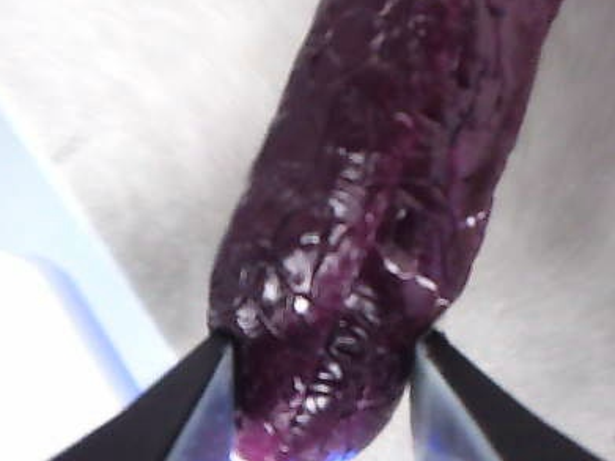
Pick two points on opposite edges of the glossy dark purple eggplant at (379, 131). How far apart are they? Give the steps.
Real size ~ 4.0 cm
Edges: (283, 92), (497, 179)
Apparent size = sqrt((497 - 283)**2 + (179 - 92)**2) = 231 px
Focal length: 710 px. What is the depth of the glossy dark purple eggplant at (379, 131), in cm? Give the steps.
Distance from the camera = focal length * real size / apparent size = 710 * 4.0 / 231 = 12.3 cm
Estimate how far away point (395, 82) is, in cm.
11.4
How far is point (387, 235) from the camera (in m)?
0.11
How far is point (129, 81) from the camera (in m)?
0.27
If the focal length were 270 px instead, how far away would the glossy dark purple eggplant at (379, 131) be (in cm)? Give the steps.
Distance from the camera = focal length * real size / apparent size = 270 * 4.0 / 231 = 4.7 cm
